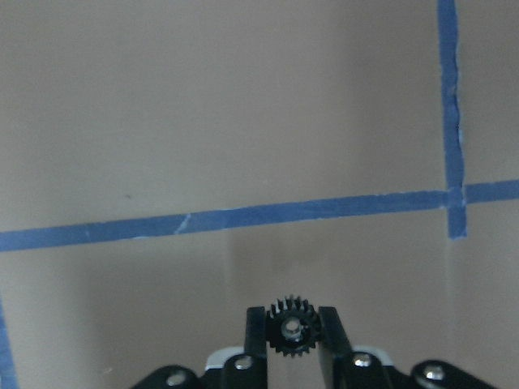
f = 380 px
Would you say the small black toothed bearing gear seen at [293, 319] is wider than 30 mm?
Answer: Nope.
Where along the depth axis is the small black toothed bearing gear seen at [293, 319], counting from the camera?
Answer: 14.5 cm.
